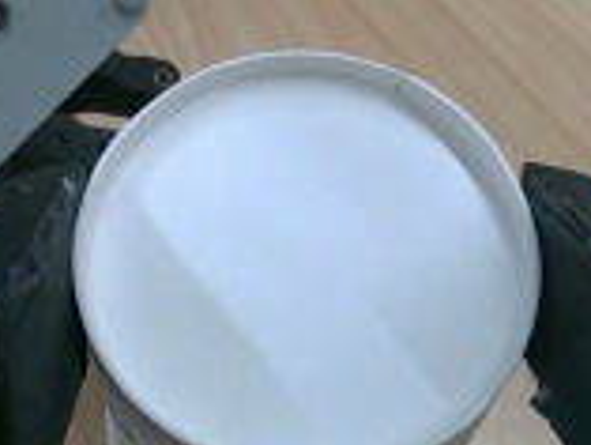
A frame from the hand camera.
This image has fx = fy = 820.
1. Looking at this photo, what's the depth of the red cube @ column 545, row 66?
not in the image
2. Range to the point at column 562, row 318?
9.1 centimetres
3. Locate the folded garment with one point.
folded garment not found
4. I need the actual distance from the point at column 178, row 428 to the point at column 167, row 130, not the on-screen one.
3.5 centimetres
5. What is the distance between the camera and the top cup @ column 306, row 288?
8.9 centimetres
